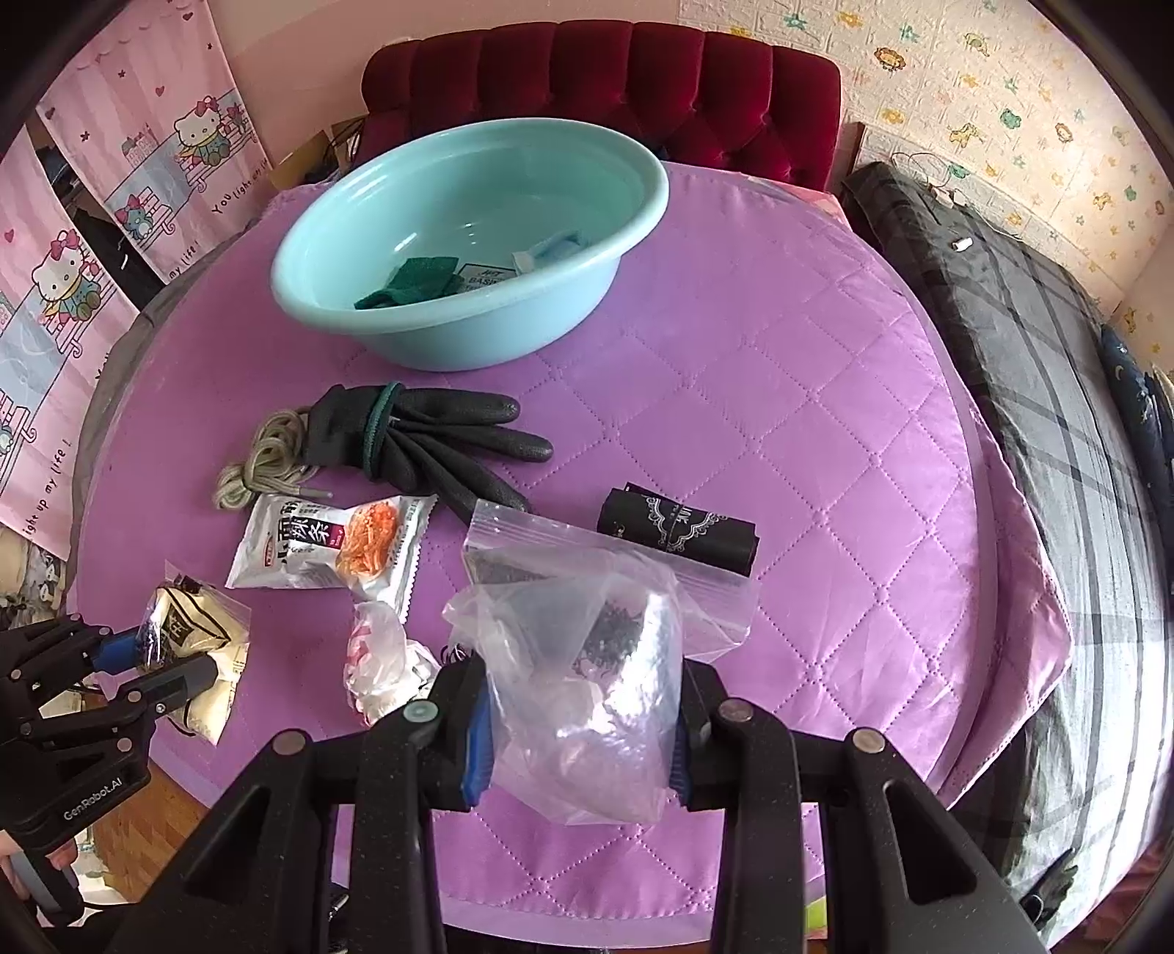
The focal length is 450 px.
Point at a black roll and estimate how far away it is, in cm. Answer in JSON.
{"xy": [679, 529], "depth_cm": 20.9}
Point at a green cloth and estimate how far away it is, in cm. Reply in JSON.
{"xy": [412, 283], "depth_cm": 31.2}
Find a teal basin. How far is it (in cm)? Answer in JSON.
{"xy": [470, 243], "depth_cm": 33.6}
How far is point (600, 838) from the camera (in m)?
0.181
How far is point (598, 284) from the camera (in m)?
0.255
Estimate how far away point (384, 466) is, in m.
0.243
